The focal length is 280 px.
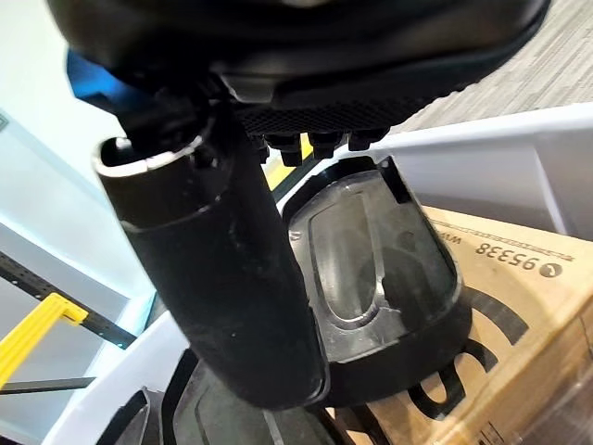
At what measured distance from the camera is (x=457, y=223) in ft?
0.611

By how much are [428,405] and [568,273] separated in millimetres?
87

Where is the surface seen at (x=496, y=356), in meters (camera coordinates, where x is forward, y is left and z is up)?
(0.122, -0.088, -0.056)

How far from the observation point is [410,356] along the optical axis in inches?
4.89

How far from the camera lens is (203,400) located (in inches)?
10.58

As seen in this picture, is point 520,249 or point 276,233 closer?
point 276,233

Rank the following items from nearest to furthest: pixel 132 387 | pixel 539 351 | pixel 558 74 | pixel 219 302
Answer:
1. pixel 219 302
2. pixel 539 351
3. pixel 132 387
4. pixel 558 74

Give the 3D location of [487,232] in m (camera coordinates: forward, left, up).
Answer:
(0.168, -0.115, -0.002)

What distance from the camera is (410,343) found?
12.3 centimetres

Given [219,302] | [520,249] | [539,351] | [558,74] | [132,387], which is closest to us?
[219,302]

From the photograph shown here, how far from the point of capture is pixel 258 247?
64mm

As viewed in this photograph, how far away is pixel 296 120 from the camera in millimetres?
66

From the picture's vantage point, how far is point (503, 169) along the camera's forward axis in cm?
17.0

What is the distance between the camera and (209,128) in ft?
0.181

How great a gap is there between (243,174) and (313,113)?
2.1 centimetres

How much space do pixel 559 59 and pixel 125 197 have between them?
155.9 centimetres

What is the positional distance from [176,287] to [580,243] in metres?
0.175

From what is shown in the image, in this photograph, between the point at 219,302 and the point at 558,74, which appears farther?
the point at 558,74

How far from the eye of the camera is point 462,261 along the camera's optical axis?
16.5 cm

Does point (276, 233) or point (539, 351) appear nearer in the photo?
point (276, 233)

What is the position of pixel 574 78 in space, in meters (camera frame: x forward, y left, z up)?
(0.914, -0.923, 0.493)

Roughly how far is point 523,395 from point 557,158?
0.113 meters

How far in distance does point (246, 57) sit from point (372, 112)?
1.16 inches
